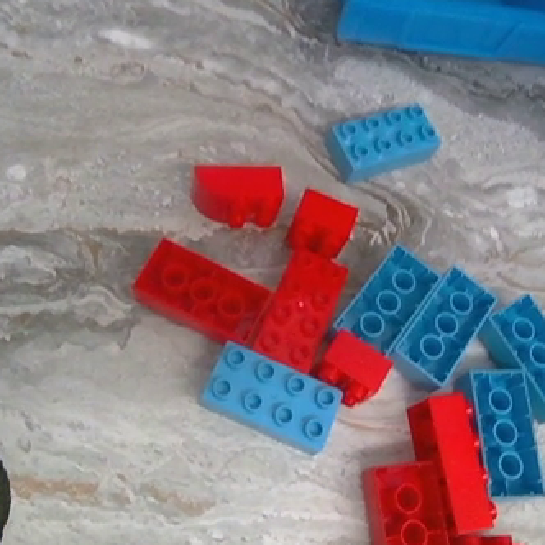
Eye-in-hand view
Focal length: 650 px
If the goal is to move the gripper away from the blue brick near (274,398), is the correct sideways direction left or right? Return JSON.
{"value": "right"}
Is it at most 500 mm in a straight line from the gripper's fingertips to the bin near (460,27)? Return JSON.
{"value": true}
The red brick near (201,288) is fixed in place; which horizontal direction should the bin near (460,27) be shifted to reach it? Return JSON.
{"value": "left"}
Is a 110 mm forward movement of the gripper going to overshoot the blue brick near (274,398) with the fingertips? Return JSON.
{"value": false}
